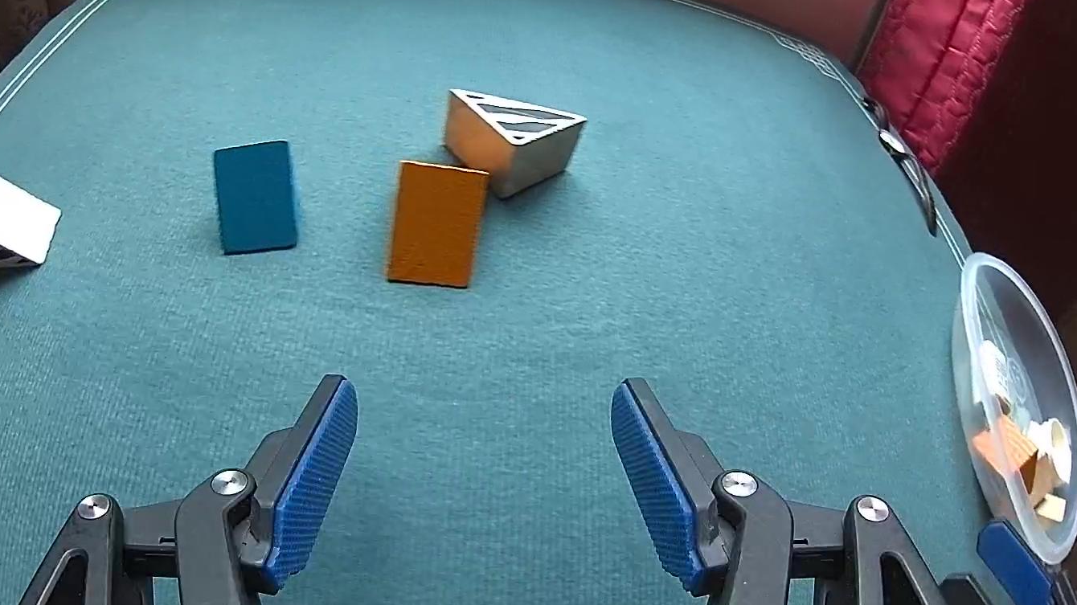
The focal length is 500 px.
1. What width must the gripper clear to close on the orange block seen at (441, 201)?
approximately 3.0 cm
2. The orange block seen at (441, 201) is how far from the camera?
approximately 16.9 cm
